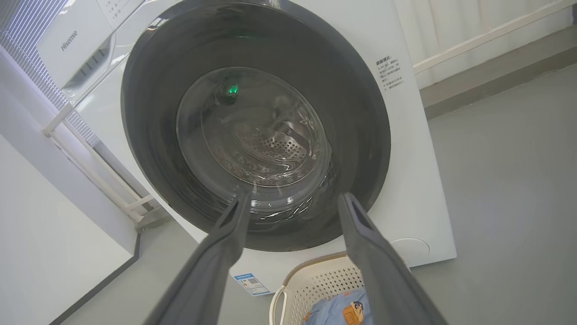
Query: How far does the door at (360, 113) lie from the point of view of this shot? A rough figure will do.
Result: 31 cm
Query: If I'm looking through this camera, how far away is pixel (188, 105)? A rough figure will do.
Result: 40 cm
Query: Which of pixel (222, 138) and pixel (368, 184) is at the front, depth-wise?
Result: Pixel (368, 184)
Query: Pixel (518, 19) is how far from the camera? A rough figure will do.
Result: 90 cm
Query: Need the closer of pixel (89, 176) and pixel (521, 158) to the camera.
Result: Pixel (521, 158)
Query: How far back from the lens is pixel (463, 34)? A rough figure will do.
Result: 99 cm
